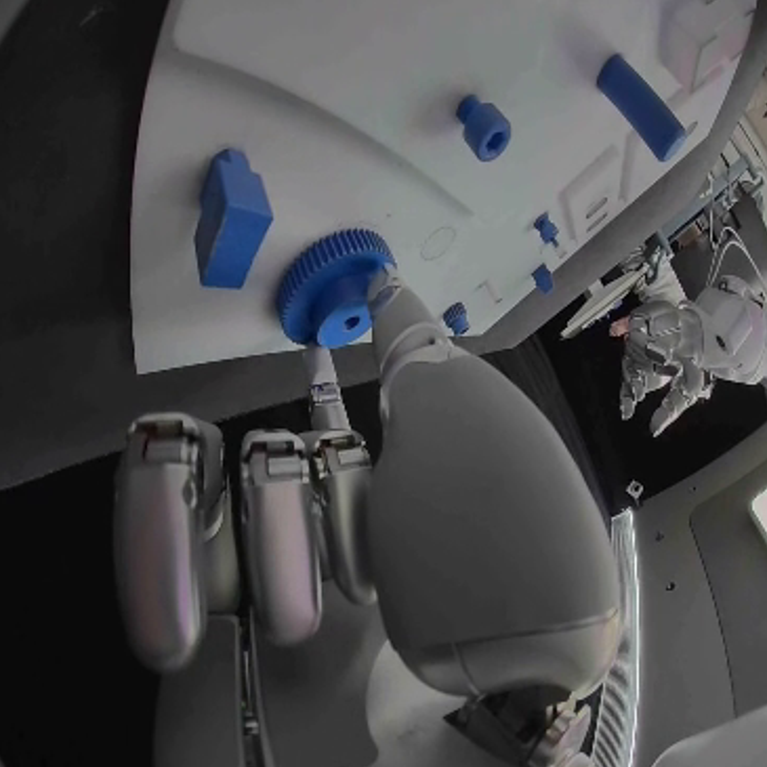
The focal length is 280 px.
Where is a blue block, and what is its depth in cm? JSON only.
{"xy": [230, 213], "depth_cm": 5.0}
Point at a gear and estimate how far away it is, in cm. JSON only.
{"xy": [333, 288], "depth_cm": 11.3}
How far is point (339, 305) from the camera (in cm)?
11.4
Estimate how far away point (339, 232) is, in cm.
10.7
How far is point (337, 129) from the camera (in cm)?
6.8
